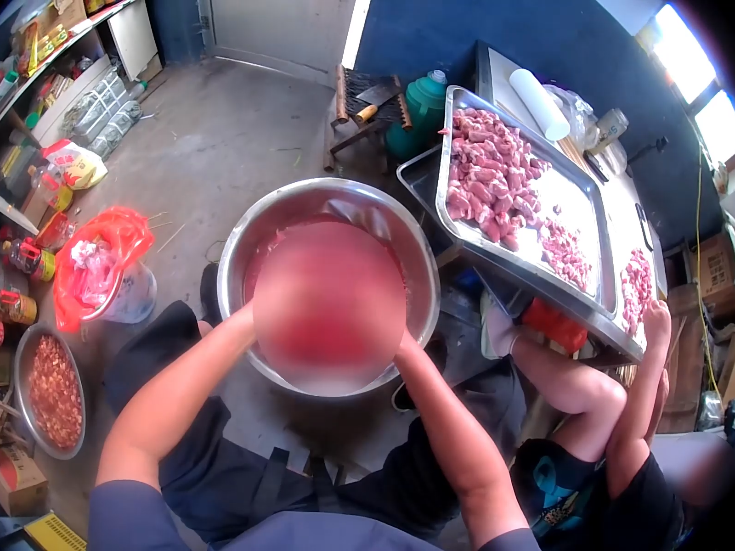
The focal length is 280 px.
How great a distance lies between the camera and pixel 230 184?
816 mm

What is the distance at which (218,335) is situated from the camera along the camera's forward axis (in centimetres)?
30.8

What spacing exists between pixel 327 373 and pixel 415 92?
838mm

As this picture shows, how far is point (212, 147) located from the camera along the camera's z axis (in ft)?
2.749

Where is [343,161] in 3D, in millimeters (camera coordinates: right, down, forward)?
(-80, -407, 947)

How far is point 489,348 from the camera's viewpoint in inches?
29.02

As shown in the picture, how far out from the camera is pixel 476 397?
34.0 cm

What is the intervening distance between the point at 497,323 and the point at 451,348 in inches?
7.51

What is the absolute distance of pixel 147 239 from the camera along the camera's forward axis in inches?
21.04

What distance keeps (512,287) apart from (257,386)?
74.5 cm

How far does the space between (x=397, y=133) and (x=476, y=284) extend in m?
0.611

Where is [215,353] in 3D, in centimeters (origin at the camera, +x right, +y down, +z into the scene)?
(-18.0, 9.4, 29.3)

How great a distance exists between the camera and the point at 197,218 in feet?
2.477

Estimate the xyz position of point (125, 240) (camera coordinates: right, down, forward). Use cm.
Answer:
(-58.2, -9.1, 49.3)

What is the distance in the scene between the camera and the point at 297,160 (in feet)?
2.927

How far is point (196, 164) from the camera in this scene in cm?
80.3
